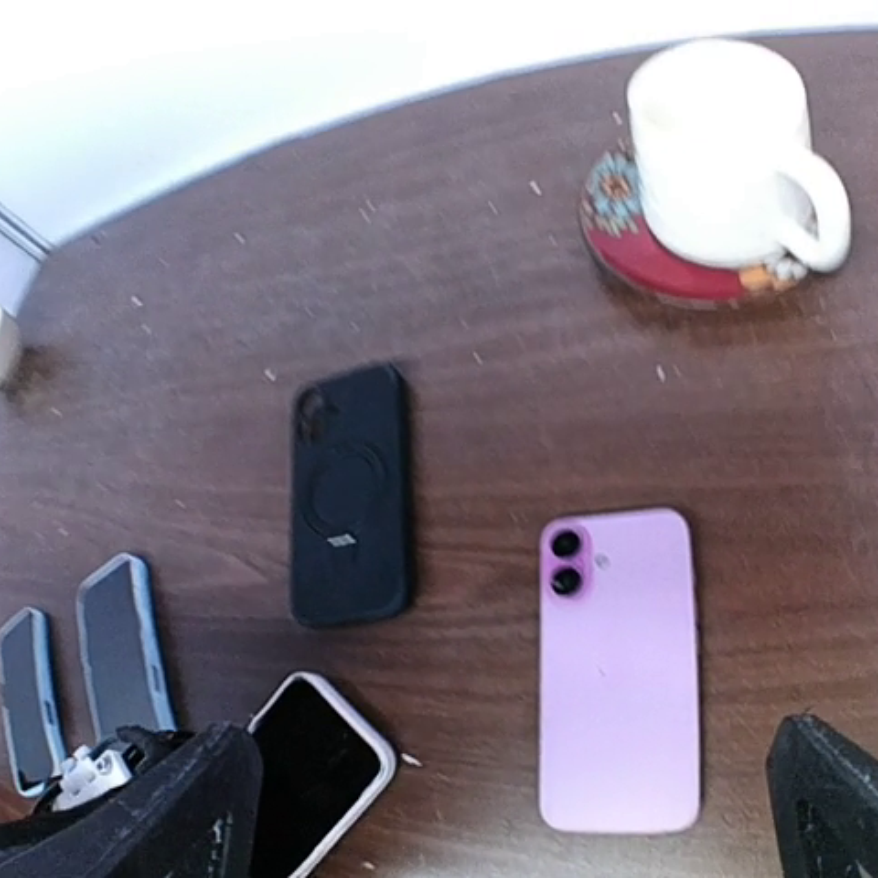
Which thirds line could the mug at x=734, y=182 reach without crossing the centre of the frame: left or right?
right
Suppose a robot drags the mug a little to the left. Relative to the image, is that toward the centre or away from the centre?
toward the centre
